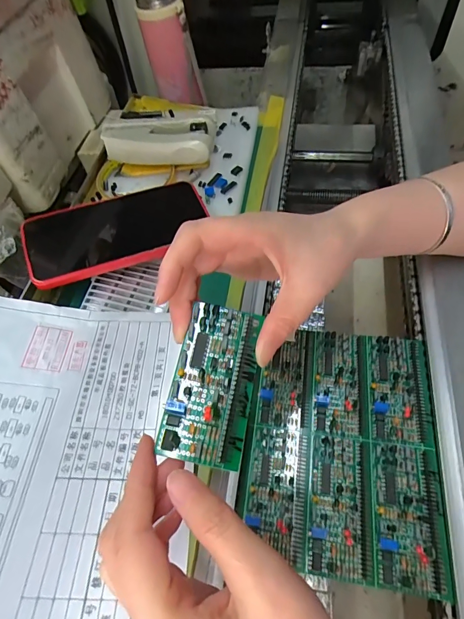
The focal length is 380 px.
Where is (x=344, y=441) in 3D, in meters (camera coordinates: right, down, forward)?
(0.079, 0.093, 0.264)

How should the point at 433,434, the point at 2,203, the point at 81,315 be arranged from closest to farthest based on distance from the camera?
the point at 433,434 → the point at 81,315 → the point at 2,203

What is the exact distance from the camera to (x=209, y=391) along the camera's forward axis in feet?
0.64

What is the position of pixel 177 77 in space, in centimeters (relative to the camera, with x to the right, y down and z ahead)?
(-7.7, -32.7, 52.7)

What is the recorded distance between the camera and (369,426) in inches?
10.55

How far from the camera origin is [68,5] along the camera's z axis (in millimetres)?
478

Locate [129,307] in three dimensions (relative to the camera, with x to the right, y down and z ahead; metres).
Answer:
(-0.088, -0.002, 0.323)

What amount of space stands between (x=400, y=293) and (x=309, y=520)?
0.778ft

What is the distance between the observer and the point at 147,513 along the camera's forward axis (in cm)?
15.7

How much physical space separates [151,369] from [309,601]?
0.18m

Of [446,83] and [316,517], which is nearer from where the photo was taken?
[316,517]

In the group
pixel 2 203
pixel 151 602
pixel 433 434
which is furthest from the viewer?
pixel 2 203

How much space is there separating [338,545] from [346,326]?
0.813 ft

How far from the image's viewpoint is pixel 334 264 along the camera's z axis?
215mm

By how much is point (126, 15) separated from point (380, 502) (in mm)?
768

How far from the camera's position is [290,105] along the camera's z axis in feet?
1.61

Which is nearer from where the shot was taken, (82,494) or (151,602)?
(151,602)

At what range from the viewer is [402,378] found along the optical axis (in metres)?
0.28

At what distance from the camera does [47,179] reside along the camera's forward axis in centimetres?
46.5

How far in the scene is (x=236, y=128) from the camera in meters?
0.44

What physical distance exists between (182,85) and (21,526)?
551mm

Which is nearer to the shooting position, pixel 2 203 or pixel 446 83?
pixel 2 203
